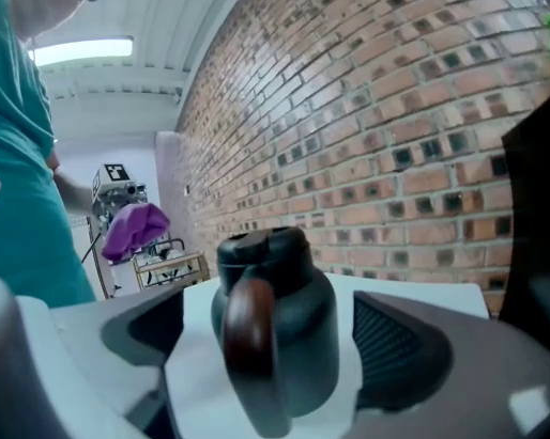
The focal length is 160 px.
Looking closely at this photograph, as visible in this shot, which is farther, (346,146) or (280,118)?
(280,118)

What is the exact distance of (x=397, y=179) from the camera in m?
0.325

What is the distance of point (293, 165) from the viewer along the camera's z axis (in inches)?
21.63

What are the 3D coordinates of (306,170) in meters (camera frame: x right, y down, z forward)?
(0.105, -0.162, 0.516)

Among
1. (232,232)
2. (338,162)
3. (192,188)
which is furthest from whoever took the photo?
(192,188)

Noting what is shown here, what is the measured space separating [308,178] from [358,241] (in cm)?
24.9

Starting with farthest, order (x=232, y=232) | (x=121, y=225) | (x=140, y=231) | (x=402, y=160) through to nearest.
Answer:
(x=232, y=232) > (x=402, y=160) > (x=140, y=231) > (x=121, y=225)

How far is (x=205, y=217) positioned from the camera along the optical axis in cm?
135.4

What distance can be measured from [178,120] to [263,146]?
2011 mm

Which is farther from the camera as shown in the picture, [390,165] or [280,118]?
[280,118]

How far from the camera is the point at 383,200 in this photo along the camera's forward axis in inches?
14.13

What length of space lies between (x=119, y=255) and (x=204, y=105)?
1318mm

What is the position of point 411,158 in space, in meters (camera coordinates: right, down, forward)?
(0.307, -0.134, 0.291)

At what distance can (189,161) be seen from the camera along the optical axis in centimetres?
151.5

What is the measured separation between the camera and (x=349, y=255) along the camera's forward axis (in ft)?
1.488

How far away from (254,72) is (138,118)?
6.854 feet

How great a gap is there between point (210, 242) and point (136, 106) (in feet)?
7.061

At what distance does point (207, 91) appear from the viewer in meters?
0.987

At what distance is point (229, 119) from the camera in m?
0.810

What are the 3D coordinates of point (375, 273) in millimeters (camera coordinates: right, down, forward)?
(277, 150, 399)

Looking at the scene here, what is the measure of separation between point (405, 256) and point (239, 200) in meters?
0.766

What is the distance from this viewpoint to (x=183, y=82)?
4.814 feet

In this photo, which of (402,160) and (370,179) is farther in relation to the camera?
(370,179)
